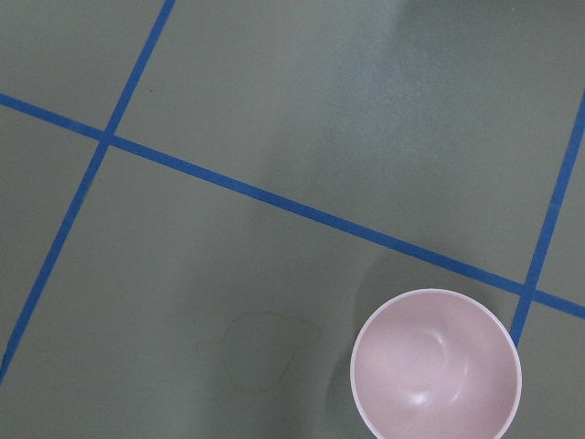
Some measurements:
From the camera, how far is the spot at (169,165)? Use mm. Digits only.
392
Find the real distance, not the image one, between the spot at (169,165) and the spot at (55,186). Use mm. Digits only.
109
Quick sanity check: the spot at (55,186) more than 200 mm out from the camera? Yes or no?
Yes
